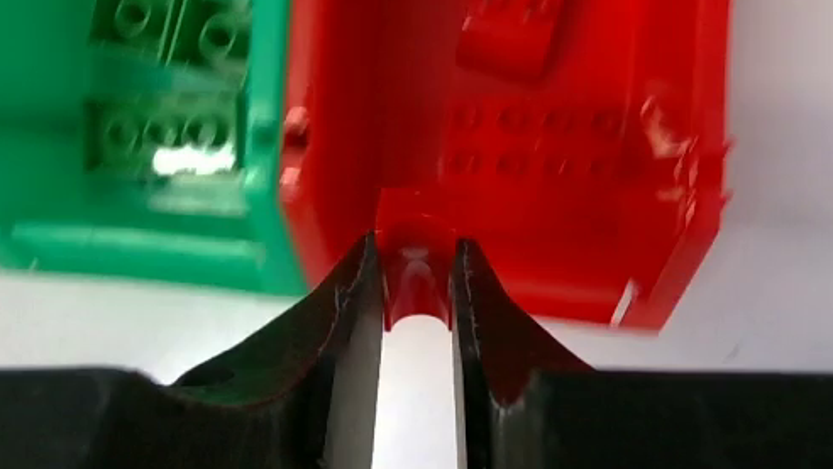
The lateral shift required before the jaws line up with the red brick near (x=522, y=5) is 3 cm to the right.
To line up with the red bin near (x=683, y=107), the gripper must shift right.
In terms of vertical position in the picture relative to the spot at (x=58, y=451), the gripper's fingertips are further up.
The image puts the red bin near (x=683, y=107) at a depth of 19 cm.
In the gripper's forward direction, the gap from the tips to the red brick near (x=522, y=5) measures 12 cm.
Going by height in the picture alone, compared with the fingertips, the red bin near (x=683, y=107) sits higher.
